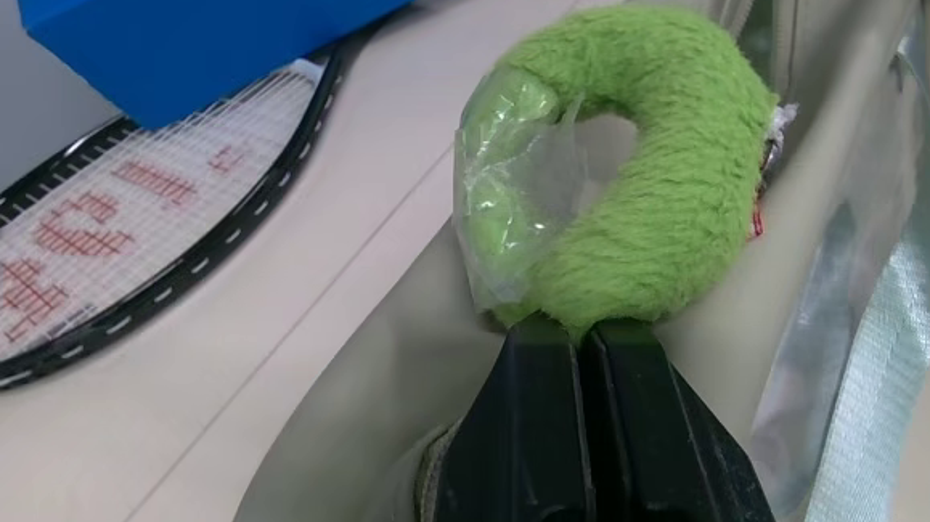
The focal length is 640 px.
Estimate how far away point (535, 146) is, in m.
0.111
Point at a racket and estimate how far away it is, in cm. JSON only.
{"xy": [122, 220], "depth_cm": 44.8}
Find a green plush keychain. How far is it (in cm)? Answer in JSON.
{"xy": [665, 232], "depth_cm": 9.3}
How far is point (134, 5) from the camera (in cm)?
43.8
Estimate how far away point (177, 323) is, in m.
0.373
